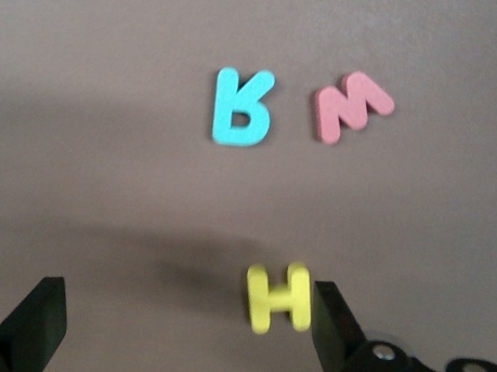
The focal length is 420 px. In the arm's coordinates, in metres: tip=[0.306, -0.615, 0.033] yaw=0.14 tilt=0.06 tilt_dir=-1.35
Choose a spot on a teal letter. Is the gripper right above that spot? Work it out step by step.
Teal letter: pixel (233, 100)
Where the gripper would land: (195, 255)
Error right in the image ≈ 0.020 m
Error up in the image ≈ 0.077 m
Image right, in the arm's axes = (cos(yaw), sin(yaw)) = (cos(0.14), sin(0.14)) = (0.990, 0.140)
Image up, in the arm's axes = (-sin(yaw), cos(yaw)) = (-0.140, 0.990)
Move = error right · image right + error up · image up = 0.020 · (0.990, 0.140) + 0.077 · (-0.140, 0.990) = (0.009, 0.079) m
Goal = tip + move = (0.306, -0.615) + (0.009, 0.079) = (0.315, -0.536) m
Length of the move = √(0.009² + 0.079²) = 0.080 m
Lined up (within 0.02 m)? 0.080 ≥ 0.02, so no
